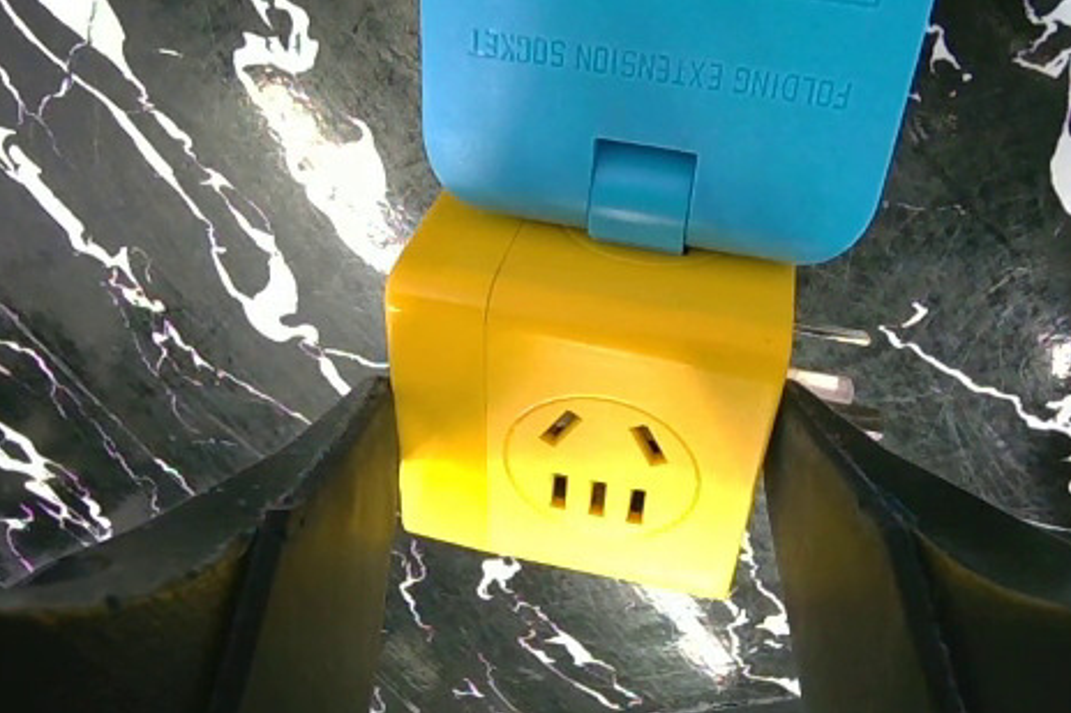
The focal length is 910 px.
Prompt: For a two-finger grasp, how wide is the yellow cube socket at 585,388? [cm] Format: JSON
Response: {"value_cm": 5.6}

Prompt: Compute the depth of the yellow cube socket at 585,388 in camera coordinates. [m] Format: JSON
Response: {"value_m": 0.130}

